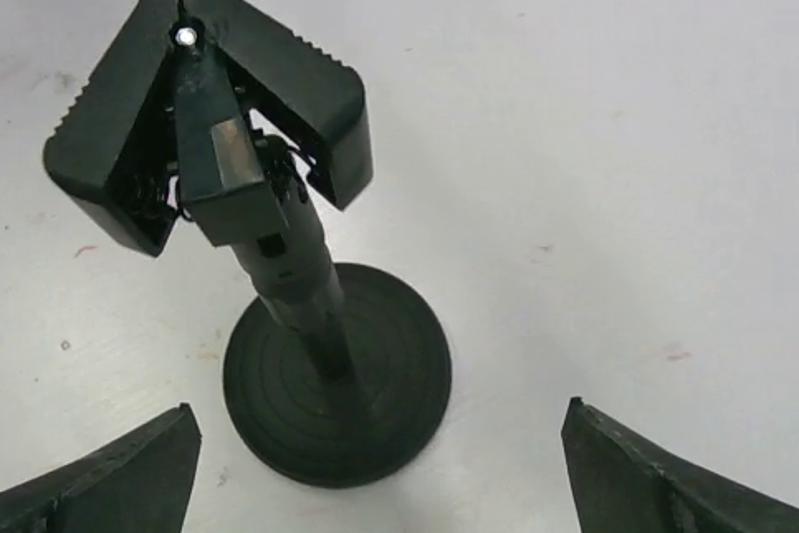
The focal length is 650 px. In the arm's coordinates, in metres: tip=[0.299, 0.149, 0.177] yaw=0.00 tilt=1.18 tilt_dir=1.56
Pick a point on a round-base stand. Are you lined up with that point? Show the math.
Round-base stand: pixel (326, 432)
Where the gripper would land if it went straight down: (389, 483)
Gap right in the picture ≈ -0.029 m
Gap up in the picture ≈ 0.023 m
Picture right, in the arm's axes = (cos(yaw), sin(yaw)) = (cos(0.00), sin(0.00)) = (1.000, 0.000)
Picture up, in the arm's axes = (-sin(yaw), cos(yaw)) = (0.000, 1.000)
Move = gap right * picture right + gap up * picture up = -0.029 * (1.000, 0.000) + 0.023 * (0.000, 1.000) = (-0.029, 0.023) m
Target = tip + move = (0.299, 0.149) + (-0.029, 0.023) = (0.270, 0.172) m
Distance to move = sqrt((-0.029)^2 + 0.023^2) = 0.037 m
Lined up (within 0.02 m)? 0.037 >= 0.02, so no
